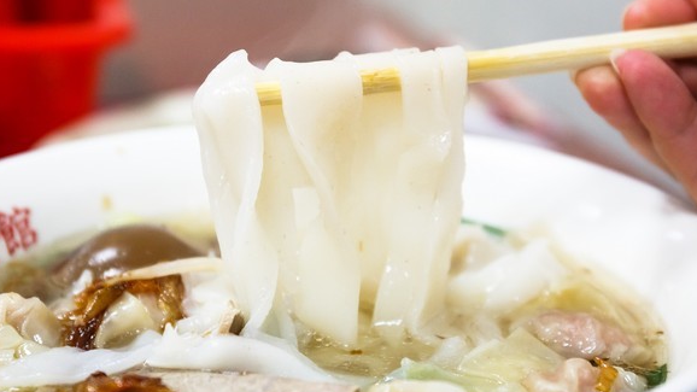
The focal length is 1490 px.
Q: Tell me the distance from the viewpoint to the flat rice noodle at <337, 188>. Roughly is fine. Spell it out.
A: three hundred seventy-seven millimetres
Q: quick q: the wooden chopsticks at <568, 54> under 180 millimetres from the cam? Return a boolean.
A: false
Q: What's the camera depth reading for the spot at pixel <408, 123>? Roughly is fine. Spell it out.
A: three hundred seventy-three millimetres
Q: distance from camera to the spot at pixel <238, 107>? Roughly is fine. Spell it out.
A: three hundred fifty-seven millimetres
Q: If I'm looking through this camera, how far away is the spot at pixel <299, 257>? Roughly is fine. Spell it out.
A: three hundred seventy-five millimetres
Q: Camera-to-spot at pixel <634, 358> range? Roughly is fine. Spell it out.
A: three hundred fifty-nine millimetres
